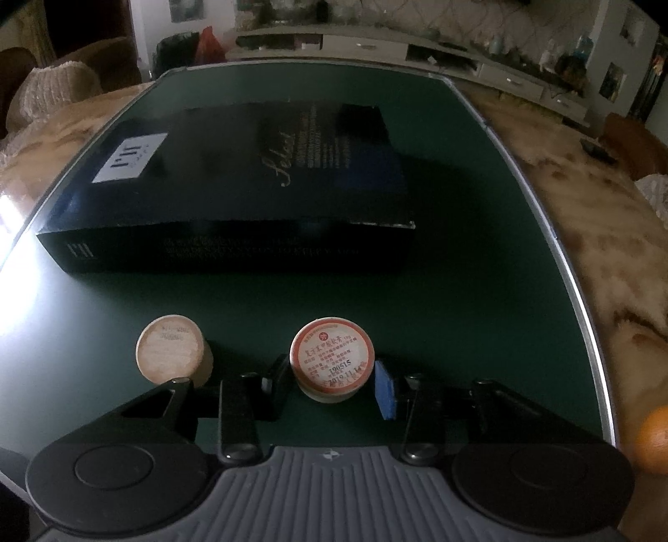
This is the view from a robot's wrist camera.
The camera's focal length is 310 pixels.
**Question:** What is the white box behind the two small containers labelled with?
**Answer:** The box is black, not white; it has the word "Select" on it.

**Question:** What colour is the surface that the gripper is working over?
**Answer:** The surface is dark green.

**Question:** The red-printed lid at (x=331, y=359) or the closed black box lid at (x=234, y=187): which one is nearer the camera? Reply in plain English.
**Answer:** Pretty sure it's the red-printed lid.

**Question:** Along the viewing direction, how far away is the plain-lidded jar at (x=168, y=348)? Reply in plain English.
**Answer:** Around 14.2 cm.

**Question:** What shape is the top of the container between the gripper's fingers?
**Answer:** Its top is round.

